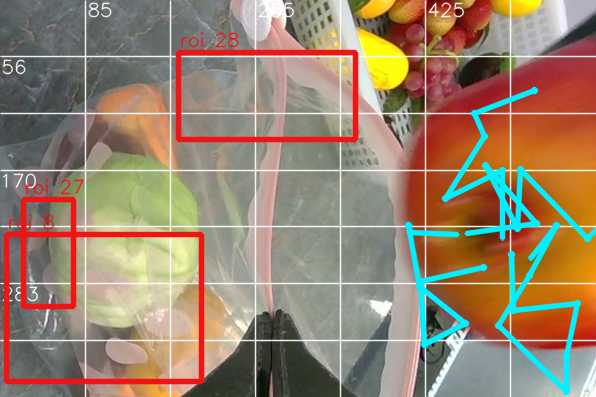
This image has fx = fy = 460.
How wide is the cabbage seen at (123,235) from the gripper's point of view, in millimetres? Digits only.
85
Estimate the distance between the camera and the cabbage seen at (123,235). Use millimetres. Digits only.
225
